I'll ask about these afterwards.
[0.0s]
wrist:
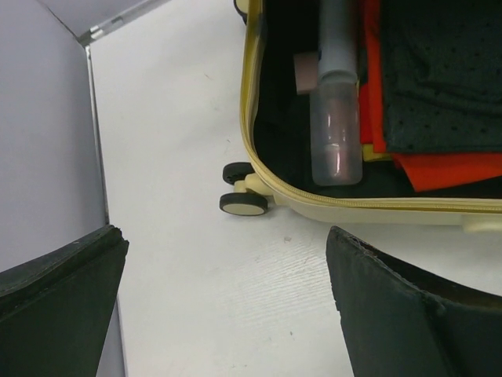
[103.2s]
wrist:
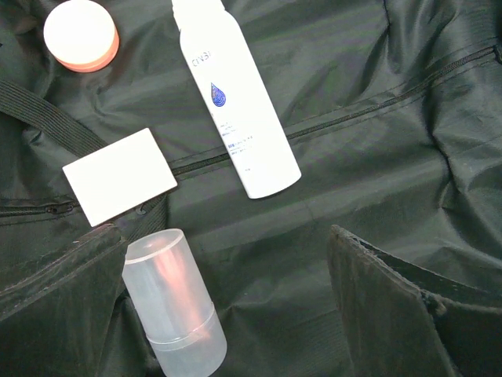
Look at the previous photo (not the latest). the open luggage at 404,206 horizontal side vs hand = right
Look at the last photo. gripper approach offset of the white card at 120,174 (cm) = 9.8
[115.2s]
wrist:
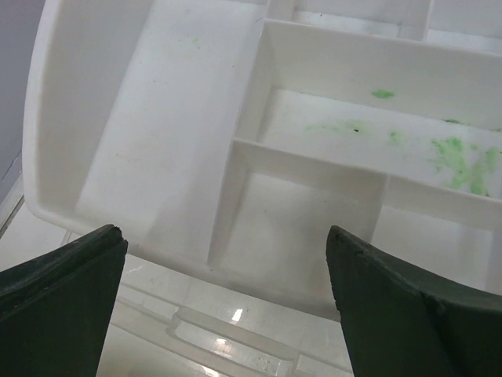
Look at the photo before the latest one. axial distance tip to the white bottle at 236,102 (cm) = 11.5
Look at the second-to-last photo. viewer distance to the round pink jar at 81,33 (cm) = 26.7
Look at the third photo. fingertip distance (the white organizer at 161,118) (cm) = 8.2
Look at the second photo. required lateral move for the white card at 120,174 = left
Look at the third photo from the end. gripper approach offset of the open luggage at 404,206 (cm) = 6.8
